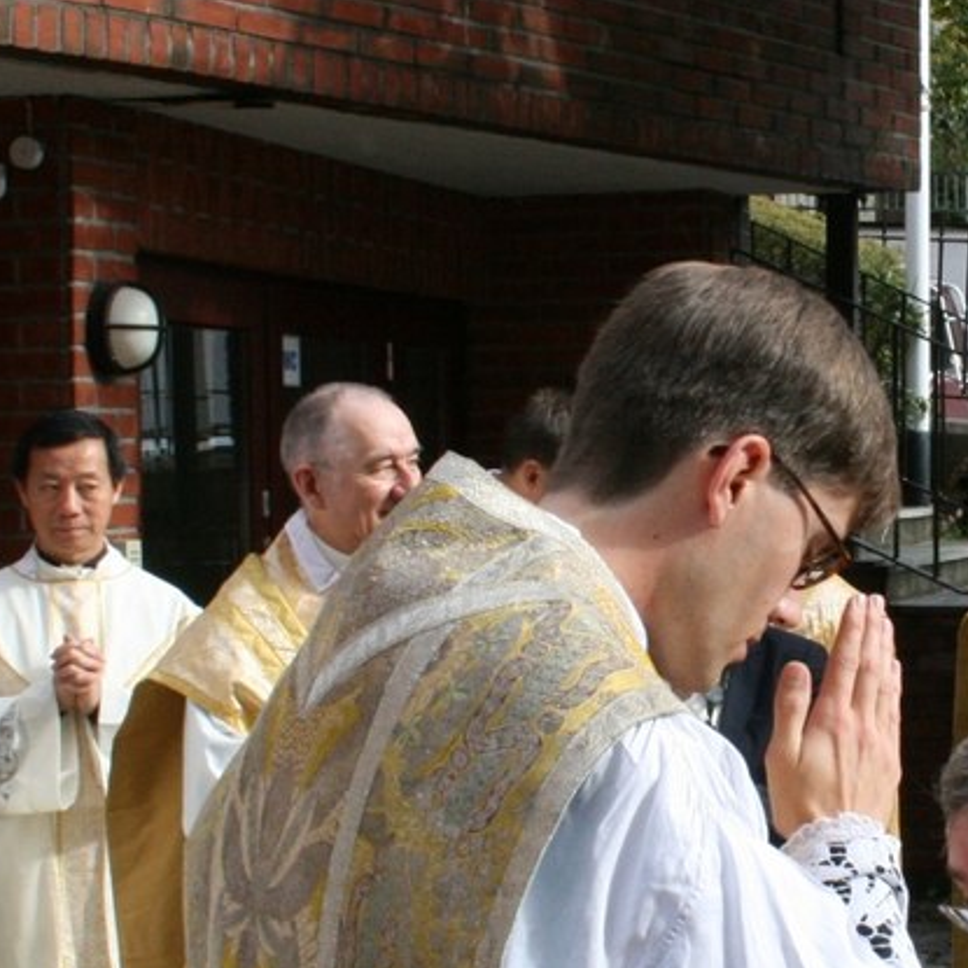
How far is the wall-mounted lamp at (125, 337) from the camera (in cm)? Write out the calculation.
Opposite edges: (123, 282), (123, 379)
Physical size ≈ 28.4 cm
Apparent size = 379 − 282 = 97 px
Focal length ≈ 2750 px
Distance from the camera = focal length × physical size ÷ apparent size = 2750 × 28.4 ÷ 97 = 805.2 cm
